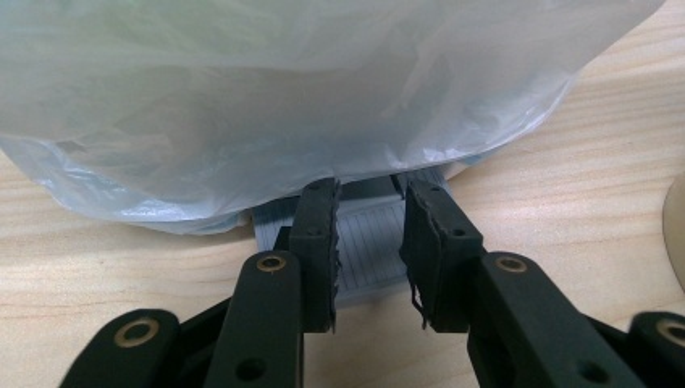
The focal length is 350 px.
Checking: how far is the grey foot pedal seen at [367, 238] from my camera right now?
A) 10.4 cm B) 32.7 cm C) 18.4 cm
A
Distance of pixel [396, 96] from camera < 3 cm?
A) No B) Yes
A
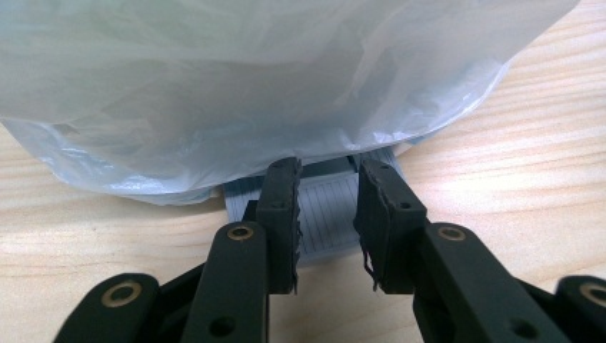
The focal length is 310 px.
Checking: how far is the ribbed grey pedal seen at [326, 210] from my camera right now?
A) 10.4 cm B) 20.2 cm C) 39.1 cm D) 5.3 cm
A
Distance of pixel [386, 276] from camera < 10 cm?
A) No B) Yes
B
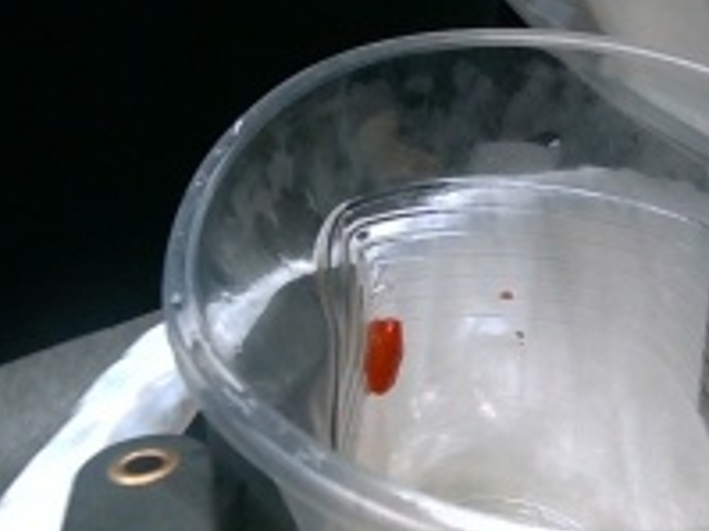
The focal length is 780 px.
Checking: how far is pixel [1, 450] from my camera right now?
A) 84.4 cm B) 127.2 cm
B
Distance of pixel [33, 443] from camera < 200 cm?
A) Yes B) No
A
